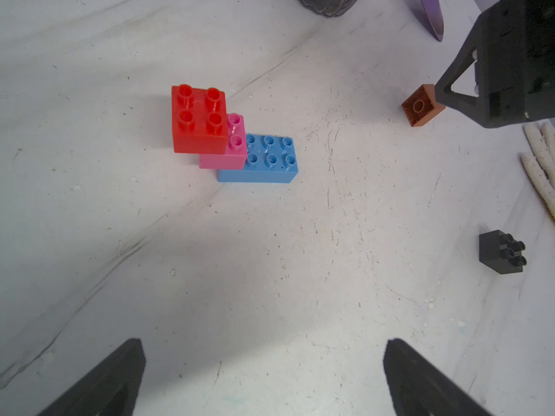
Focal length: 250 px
How far must the end effector move forward until its tips are level with the pink brick at x=230, y=161? Measure in centimeters. Reply in plain English.
Measured along the approach axis, the fingertips are short of the pink brick at x=230, y=161 by 11 centimetres.
left or right to line up w/ the pink brick at x=230, y=161? Reply in plain English.
For alignment with the pink brick at x=230, y=161, the direction of travel is left.
